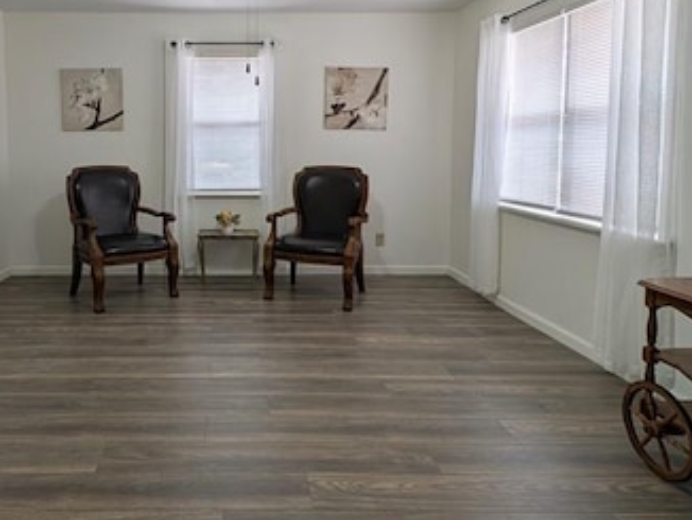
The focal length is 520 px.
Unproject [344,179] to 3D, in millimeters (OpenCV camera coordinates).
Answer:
(-53, -725, 4560)

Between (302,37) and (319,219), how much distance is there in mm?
1656

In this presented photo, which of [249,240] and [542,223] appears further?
[249,240]

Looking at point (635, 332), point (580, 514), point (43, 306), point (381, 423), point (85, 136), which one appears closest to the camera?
point (580, 514)

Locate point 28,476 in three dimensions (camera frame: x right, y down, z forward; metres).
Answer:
(-1.15, 0.77, 1.81)

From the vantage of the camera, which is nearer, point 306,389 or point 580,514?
point 580,514

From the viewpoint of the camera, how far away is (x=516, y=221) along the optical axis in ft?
13.6

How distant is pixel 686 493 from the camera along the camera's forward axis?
2.21 meters

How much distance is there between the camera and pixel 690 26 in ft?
8.33

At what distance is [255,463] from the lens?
81.0 inches

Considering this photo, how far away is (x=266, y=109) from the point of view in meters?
4.45

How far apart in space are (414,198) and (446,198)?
293 millimetres

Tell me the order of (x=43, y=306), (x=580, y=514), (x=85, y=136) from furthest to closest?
1. (x=85, y=136)
2. (x=43, y=306)
3. (x=580, y=514)

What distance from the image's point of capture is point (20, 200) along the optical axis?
13.9 feet

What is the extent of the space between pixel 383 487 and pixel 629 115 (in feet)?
6.86

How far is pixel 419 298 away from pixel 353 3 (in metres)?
2.47

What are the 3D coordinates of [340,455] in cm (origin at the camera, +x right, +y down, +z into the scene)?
(-6, 72, 218)

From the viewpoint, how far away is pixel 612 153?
2942 mm

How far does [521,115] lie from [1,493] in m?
3.81

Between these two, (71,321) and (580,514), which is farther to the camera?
(71,321)

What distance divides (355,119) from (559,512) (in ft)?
11.4

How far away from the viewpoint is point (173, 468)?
1.97 metres

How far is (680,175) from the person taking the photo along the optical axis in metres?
2.69
